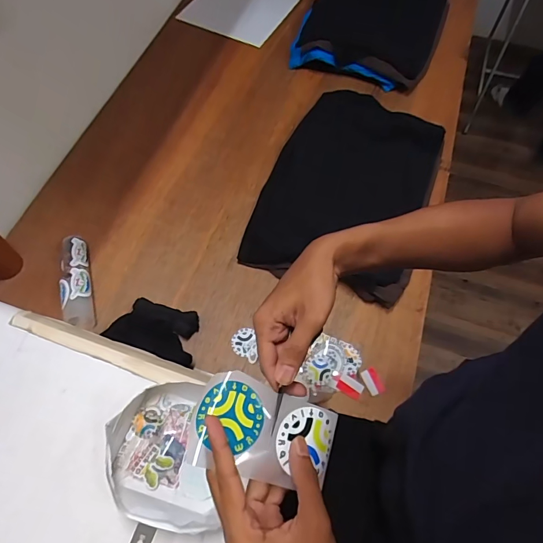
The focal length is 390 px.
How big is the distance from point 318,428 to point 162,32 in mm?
1173

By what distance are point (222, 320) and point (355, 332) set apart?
26.4 centimetres

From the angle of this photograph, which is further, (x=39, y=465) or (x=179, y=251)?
(x=179, y=251)

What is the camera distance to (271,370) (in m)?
0.372

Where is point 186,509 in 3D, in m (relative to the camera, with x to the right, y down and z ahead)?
(-0.102, 0.287, 0.477)

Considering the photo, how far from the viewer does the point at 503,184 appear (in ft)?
6.597

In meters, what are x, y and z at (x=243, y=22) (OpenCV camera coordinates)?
(-0.104, -0.920, 1.460)

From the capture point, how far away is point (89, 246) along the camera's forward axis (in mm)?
845

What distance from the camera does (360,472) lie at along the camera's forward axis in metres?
0.663

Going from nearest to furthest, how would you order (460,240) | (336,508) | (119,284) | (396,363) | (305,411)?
(305,411), (460,240), (336,508), (396,363), (119,284)

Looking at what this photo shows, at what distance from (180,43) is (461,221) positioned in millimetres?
1000

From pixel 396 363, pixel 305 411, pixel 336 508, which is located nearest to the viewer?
pixel 305 411

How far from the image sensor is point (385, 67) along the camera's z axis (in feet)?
3.441

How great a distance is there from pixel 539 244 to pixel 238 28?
4.769 ft

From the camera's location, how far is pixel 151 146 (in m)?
0.970

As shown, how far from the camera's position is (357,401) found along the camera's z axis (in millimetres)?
714

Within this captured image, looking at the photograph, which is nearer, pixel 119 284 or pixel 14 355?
pixel 14 355

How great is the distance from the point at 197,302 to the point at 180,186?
293 mm

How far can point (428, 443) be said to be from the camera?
1.387ft

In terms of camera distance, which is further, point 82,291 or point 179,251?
point 179,251

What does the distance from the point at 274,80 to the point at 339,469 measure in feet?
3.155

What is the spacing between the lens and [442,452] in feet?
1.292

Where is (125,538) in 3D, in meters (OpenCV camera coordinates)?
(-0.179, 0.327, 0.484)
